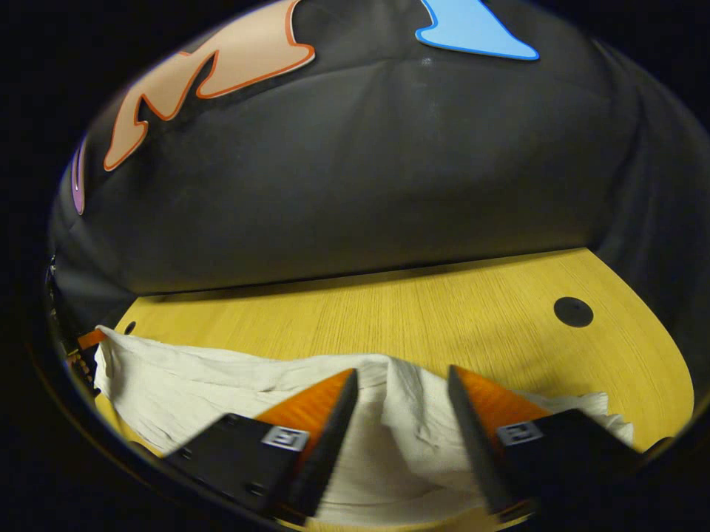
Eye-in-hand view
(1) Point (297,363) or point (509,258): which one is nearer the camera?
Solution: point (297,363)
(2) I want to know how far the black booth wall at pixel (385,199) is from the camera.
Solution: 24.0 centimeters
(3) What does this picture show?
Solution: A gripper with two black and orange fingers is over a rumpled off-white cloth on a wood-grain table, with a black backdrop bearing colourful letters behind it.
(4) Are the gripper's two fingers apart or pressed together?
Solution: The two fingers are apart.
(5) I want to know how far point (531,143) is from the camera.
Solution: 17.6 centimeters
